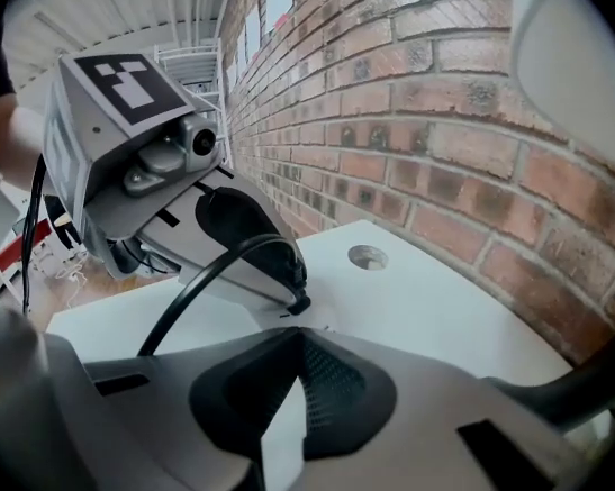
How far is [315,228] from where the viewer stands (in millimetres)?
526

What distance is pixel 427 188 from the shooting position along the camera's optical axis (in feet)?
0.693

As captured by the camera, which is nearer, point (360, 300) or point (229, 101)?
point (360, 300)

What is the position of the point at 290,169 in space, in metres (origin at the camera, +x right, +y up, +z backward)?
(-0.056, 0.262, -0.550)

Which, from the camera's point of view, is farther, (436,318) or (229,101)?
(229,101)

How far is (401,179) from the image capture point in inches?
9.51

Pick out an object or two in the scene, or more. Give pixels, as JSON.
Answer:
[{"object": "white power strip", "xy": [278, 449]}]

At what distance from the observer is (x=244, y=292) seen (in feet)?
0.348

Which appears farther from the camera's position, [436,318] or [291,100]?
[291,100]

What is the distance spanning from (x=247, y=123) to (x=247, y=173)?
1.203 ft

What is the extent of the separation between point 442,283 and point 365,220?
7.24 inches

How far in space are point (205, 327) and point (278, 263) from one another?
0.343 feet

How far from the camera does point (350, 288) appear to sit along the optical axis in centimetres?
18.8

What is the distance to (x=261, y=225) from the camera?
0.445ft

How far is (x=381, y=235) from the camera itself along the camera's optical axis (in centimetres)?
28.3

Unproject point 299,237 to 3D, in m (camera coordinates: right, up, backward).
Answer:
(-0.030, 0.030, -0.649)

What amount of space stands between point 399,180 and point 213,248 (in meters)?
0.277

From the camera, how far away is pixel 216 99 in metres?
1.170
